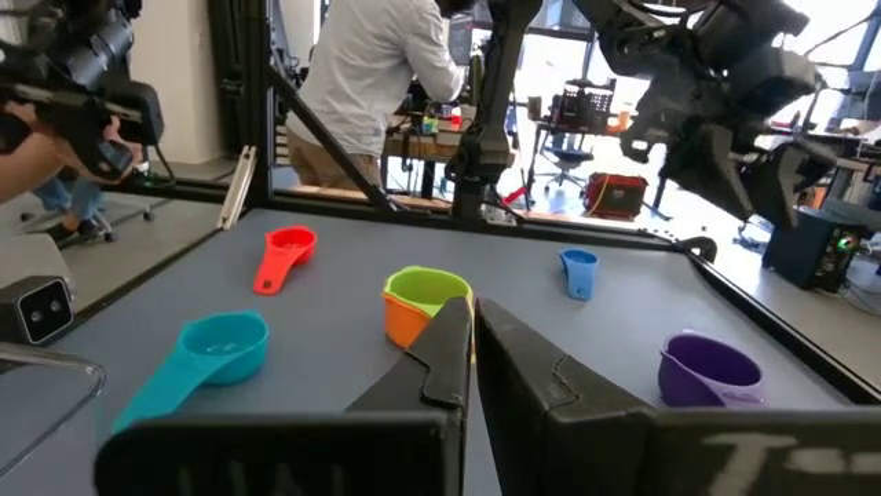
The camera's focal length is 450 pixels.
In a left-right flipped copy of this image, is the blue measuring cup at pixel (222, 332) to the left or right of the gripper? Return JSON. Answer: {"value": "right"}
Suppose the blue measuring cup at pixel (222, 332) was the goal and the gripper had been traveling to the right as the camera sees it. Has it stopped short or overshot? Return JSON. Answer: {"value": "overshot"}
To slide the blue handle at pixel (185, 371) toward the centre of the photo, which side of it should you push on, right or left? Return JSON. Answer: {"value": "left"}
